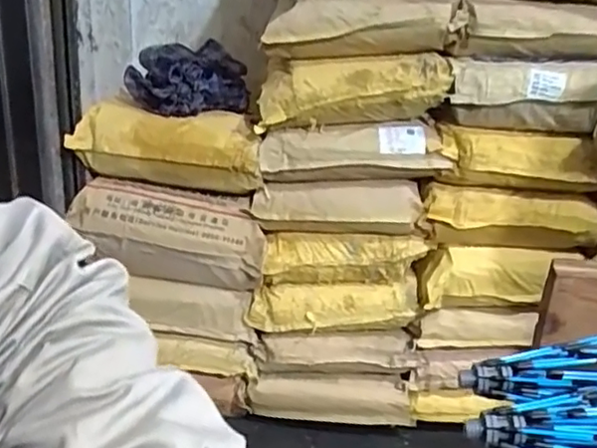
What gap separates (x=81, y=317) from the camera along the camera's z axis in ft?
0.972

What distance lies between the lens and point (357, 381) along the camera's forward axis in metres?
1.524

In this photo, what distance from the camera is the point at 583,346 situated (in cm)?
46.0

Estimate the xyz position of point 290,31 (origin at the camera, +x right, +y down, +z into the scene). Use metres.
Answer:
(-0.016, -0.384, 1.261)

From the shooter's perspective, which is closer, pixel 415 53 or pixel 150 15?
pixel 415 53

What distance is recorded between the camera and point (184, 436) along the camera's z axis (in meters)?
0.256

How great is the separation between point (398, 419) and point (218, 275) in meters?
0.561

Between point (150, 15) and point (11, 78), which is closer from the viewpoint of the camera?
point (11, 78)

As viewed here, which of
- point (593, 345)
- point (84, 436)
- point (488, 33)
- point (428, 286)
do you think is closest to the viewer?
point (84, 436)

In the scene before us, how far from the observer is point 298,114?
132.1cm

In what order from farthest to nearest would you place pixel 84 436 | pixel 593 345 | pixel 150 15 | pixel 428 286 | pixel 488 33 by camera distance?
pixel 150 15 > pixel 428 286 > pixel 488 33 > pixel 593 345 > pixel 84 436

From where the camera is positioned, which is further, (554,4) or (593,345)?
(554,4)

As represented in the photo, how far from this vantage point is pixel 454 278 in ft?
4.743

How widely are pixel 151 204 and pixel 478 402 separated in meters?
0.933

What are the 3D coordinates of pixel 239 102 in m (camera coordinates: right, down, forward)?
(-0.142, -0.293, 1.520)

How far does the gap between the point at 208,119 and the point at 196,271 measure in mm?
350

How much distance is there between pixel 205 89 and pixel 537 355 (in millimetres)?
1103

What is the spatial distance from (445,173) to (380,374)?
0.518 metres

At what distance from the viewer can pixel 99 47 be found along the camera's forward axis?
147.1 cm

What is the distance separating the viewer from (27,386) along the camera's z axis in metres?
0.275

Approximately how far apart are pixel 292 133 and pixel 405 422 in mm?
745

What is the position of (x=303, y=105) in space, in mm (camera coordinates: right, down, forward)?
(12, -246, 1302)

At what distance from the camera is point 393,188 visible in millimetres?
1426
